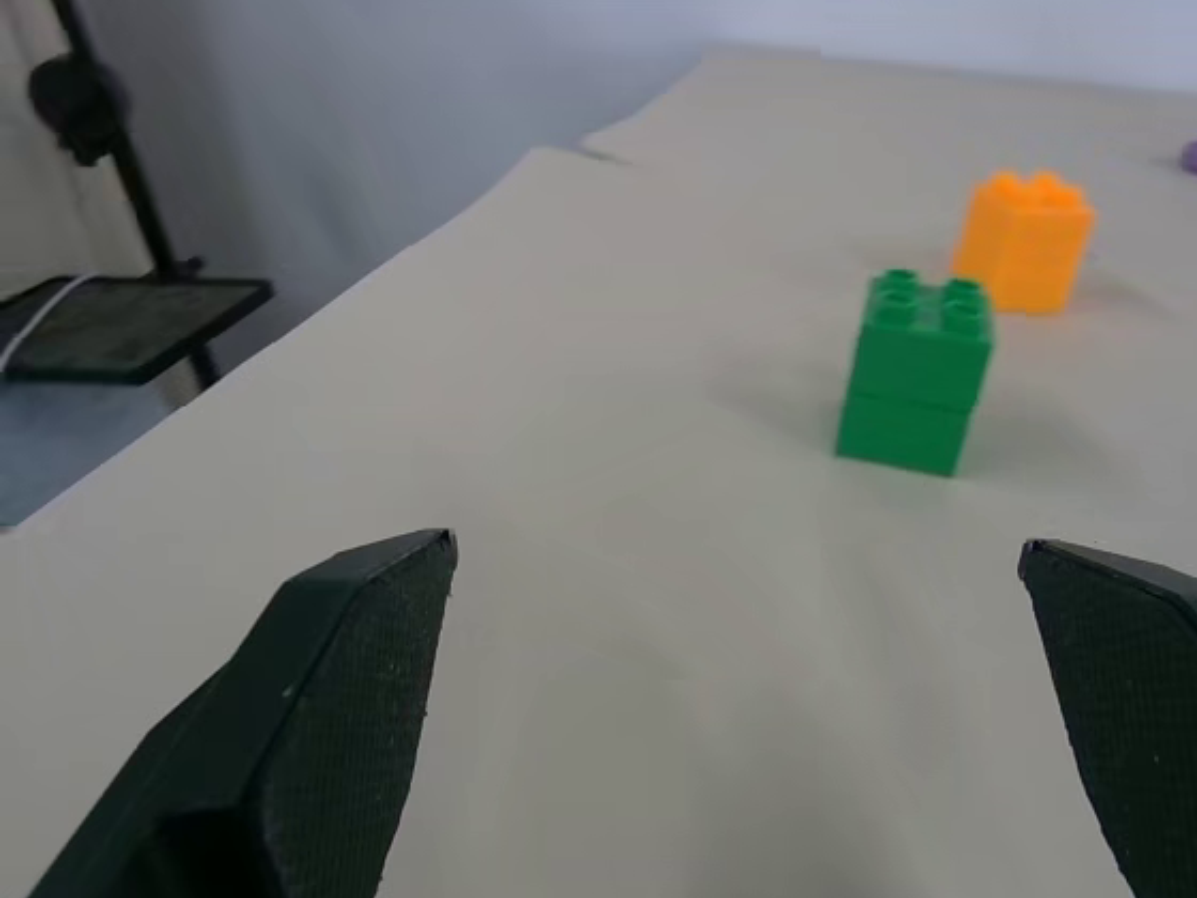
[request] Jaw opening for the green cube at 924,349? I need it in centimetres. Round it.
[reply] 3
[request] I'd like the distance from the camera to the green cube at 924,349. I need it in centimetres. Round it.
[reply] 20
